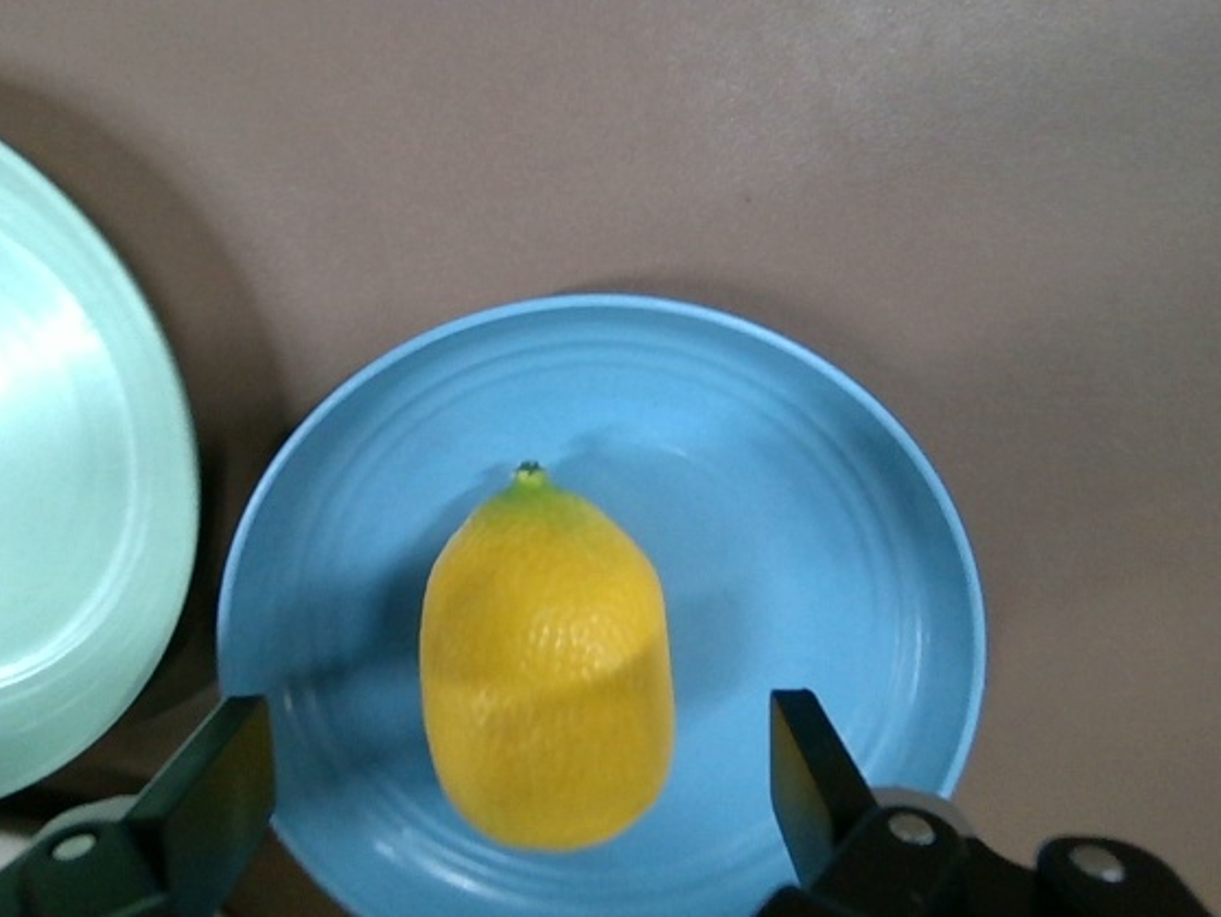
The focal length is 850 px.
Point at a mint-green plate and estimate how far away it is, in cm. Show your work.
Pixel: (36, 469)
Endpoints: (36, 171), (36, 780)
Size in pixels = 780 − 171 = 609 px
True size ≈ 16.3 cm
Distance from the camera = focal length × true size / size in pixels = 850 × 16.3 / 609 = 22.8 cm
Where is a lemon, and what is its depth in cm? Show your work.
Pixel: (541, 644)
Endpoints: (529, 464), (559, 850)
Size in pixels = √((559 − 529)² + (850 − 464)²) = 387 px
True size ≈ 8.5 cm
Distance from the camera = focal length × true size / size in pixels = 850 × 8.5 / 387 = 18.7 cm
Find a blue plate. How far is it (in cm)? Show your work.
Pixel: (795, 521)
Endpoints: (222, 606), (981, 606)
Size in pixels = 981 − 222 = 759 px
True size ≈ 18.7 cm
Distance from the camera = focal length × true size / size in pixels = 850 × 18.7 / 759 = 20.9 cm
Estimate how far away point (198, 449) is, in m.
0.231
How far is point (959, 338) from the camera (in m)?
0.222
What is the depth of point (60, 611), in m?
0.231
